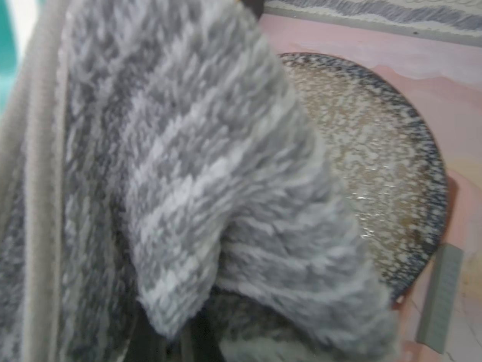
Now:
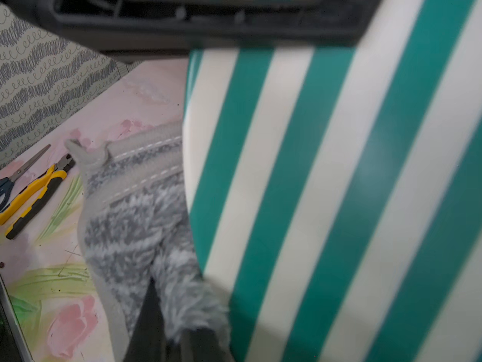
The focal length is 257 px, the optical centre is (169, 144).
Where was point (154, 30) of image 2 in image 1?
moved
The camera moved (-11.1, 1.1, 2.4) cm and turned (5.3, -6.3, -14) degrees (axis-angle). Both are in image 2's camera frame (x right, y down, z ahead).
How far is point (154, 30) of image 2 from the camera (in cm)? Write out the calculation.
Match in image 1: it moved, so can't triangulate
Depth ≈ 6.7 cm
